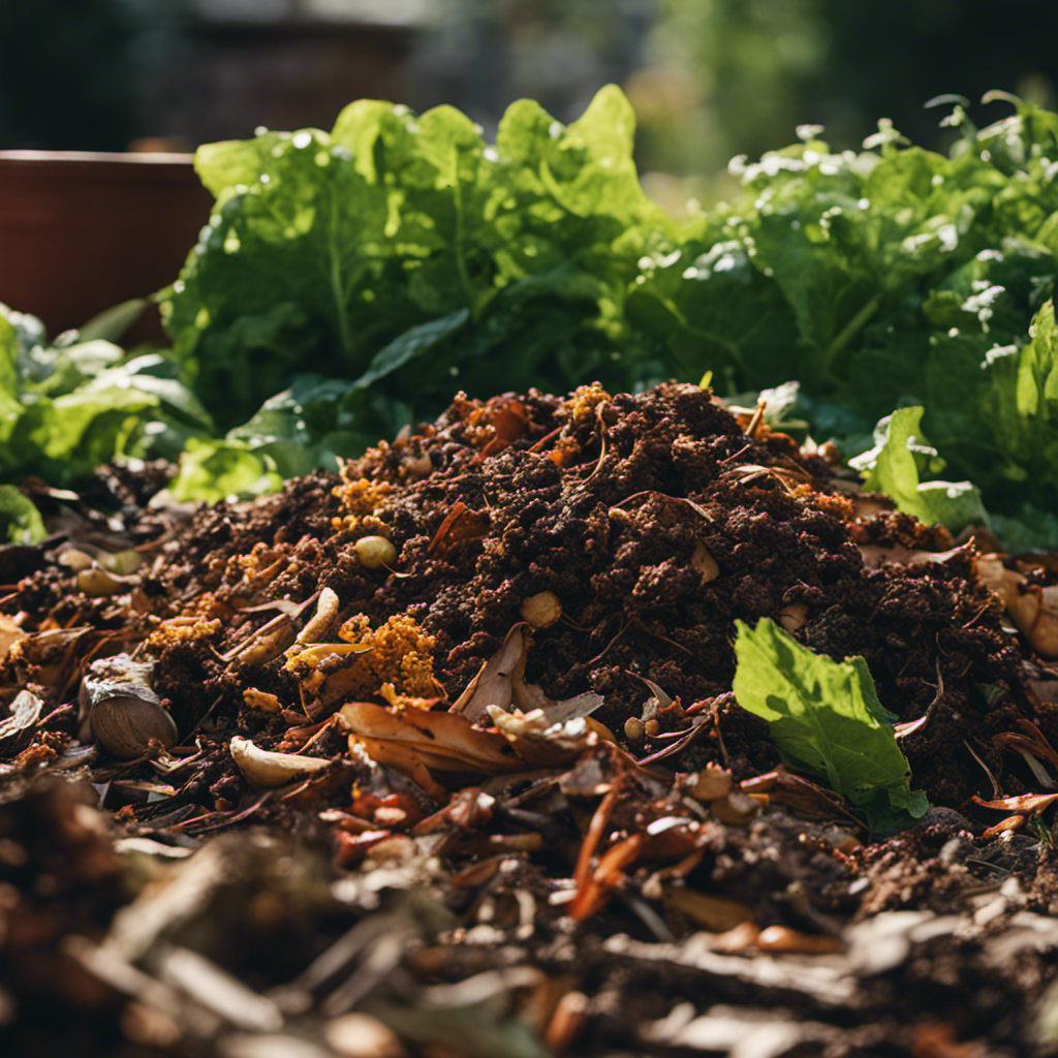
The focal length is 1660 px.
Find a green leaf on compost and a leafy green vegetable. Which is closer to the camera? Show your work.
Green leaf on compost: at (828, 721), depth ≈ 51.8 cm
Leafy green vegetable: at (416, 257), depth ≈ 91.9 cm
Comparison: 51.8 < 91.9
Closer to the camera: green leaf on compost
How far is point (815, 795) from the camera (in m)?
0.524
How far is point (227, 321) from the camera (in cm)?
92.2
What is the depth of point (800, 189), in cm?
85.9
